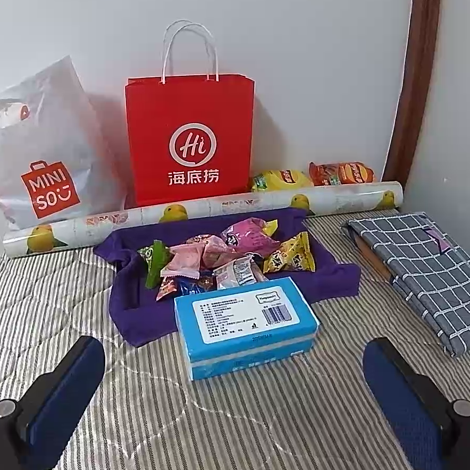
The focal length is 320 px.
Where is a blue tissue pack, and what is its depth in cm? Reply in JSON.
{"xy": [246, 326], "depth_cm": 35.4}
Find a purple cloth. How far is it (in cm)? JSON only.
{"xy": [141, 319], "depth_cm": 38.5}
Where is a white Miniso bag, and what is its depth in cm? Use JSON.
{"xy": [36, 140], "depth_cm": 42.5}
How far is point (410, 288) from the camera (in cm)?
45.0
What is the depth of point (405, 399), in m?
0.077
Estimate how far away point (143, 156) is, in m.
0.544
